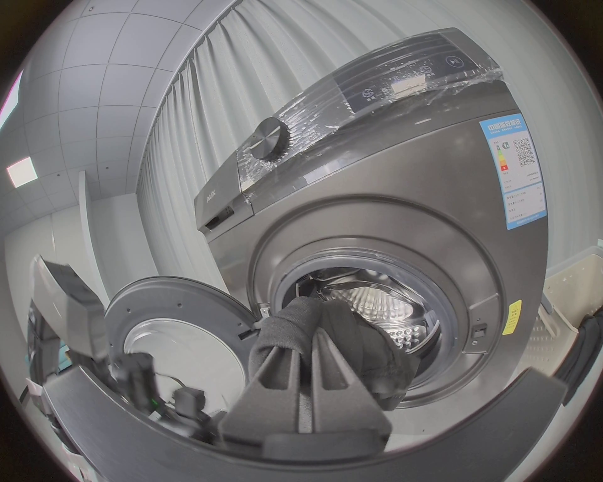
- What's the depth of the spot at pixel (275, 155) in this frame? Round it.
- 7 in
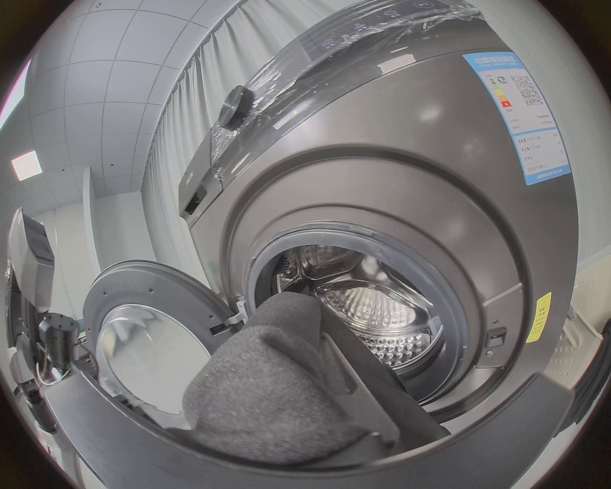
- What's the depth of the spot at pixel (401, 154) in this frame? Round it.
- 4 in
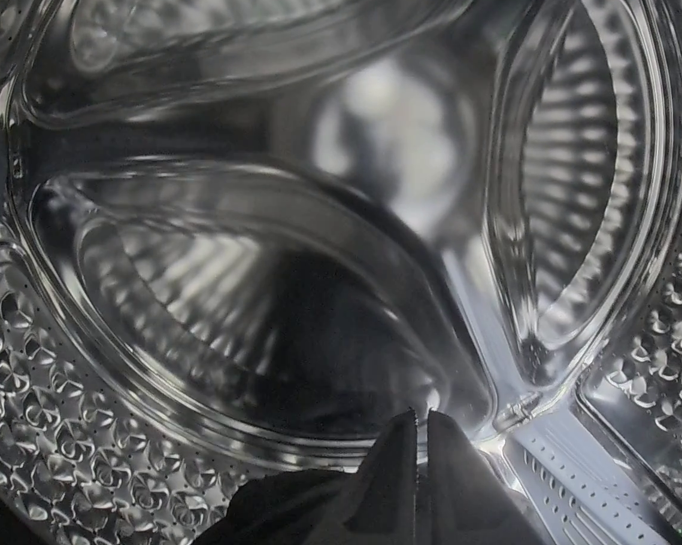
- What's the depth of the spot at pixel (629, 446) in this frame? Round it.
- 6 in
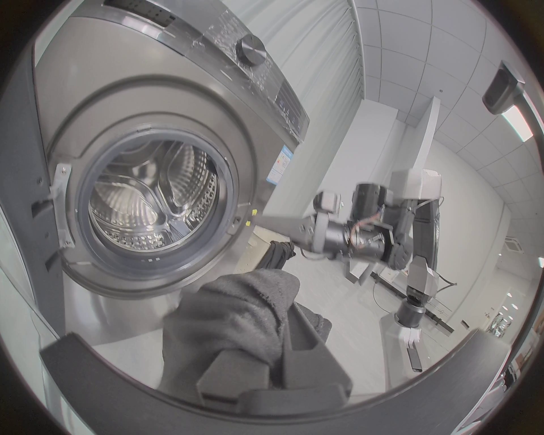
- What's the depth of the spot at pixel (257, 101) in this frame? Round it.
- 9 in
